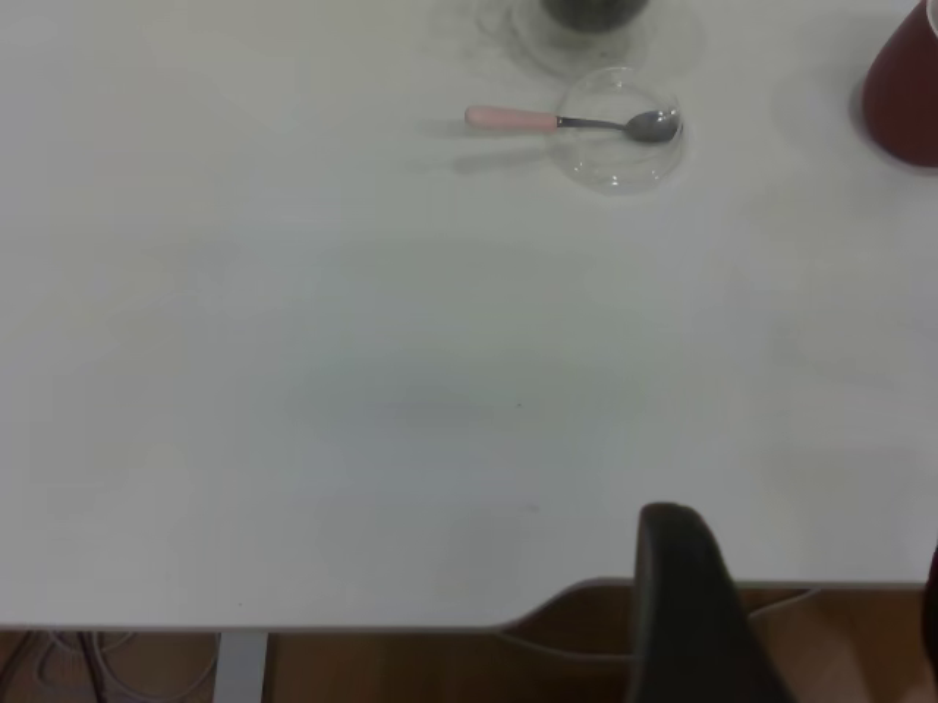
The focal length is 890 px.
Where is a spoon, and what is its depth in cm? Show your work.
Location: (655, 125)
Opposite edges: (466, 122), (679, 127)
Apparent size = √((679 - 466)² + (127 - 122)²) = 213 px
Physical size ≈ 13.6 cm
Depth = focal length · physical size / apparent size = 890 · 13.6 / 213 = 56.8 cm
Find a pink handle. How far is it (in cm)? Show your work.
Location: (490, 117)
Opposite edges: (465, 116), (555, 121)
Apparent size = √((555 - 465)² + (121 - 116)²) = 90 px
Physical size ≈ 5.8 cm
Depth = focal length · physical size / apparent size = 890 · 5.8 / 90 = 57.4 cm
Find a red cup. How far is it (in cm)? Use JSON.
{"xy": [900, 91], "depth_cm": 54.4}
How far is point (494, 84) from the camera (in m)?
0.591
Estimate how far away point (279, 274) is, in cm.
52.6
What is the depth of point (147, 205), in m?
0.541
